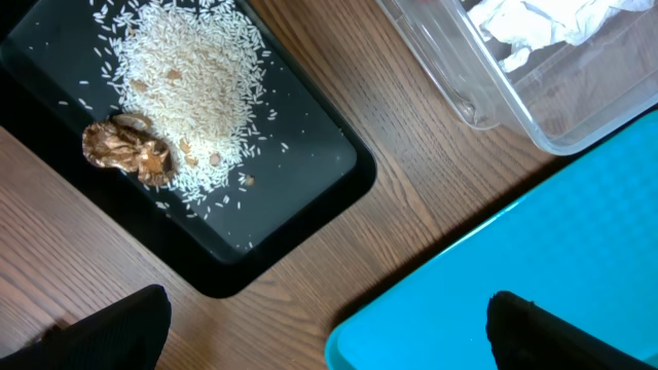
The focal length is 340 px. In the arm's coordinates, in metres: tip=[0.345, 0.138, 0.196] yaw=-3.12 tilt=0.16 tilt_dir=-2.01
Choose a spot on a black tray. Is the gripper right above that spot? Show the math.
Black tray: at (314, 179)
Spot straight below the gripper: (313, 152)
Offset right in the image ≈ 0.000 m
Offset up in the image ≈ -0.024 m
Image right, in the arm's axes = (cos(yaw), sin(yaw)) = (cos(-3.12), sin(-3.12)) = (-1.000, -0.022)
Image up, in the arm's axes = (-sin(yaw), cos(yaw)) = (0.022, -1.000)
Move = offset right * image right + offset up * image up = 0.000 * (-1.000, -0.022) + (-0.024) * (0.022, -1.000) = (-0.001, 0.024) m
New position = tip + move = (0.345, 0.138) + (-0.001, 0.024) = (0.344, 0.162) m
Length of the move = sqrt((-0.001)^2 + 0.024^2) = 0.024 m
Lined up (within 0.02 m)? 0.024 >= 0.02, so no
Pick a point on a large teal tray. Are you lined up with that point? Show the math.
Large teal tray: at (562, 251)
Spot straight below the gripper: (313, 152)
Offset right in the image ≈ 0.251 m
Offset up in the image ≈ -0.100 m
Image right, in the arm's axes = (cos(yaw), sin(yaw)) = (cos(-3.12), sin(-3.12)) = (-1.000, -0.022)
Image up, in the arm's axes = (-sin(yaw), cos(yaw)) = (0.022, -1.000)
Move = offset right * image right + offset up * image up = 0.251 * (-1.000, -0.022) + (-0.100) * (0.022, -1.000) = (-0.253, 0.094) m
New position = tip + move = (0.345, 0.138) + (-0.253, 0.094) = (0.092, 0.232) m
Length of the move = sqrt((-0.253)^2 + 0.094^2) = 0.270 m
Lined up (within 0.02 m)? 0.270 >= 0.02, so no
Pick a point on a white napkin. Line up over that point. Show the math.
White napkin: at (528, 24)
Spot straight below the gripper: (313, 152)
Offset right in the image ≈ 0.147 m
Offset up in the image ≈ 0.100 m
Image right, in the arm's axes = (cos(yaw), sin(yaw)) = (cos(-3.12), sin(-3.12)) = (-1.000, -0.022)
Image up, in the arm's axes = (-sin(yaw), cos(yaw)) = (0.022, -1.000)
Move = offset right * image right + offset up * image up = 0.147 * (-1.000, -0.022) + 0.100 * (0.022, -1.000) = (-0.145, -0.103) m
New position = tip + move = (0.345, 0.138) + (-0.145, -0.103) = (0.200, 0.035) m
Length of the move = sqrt((-0.145)^2 + (-0.103)^2) = 0.178 m
Lined up before the move (within 0.02 m)? 0.178 >= 0.02, so no
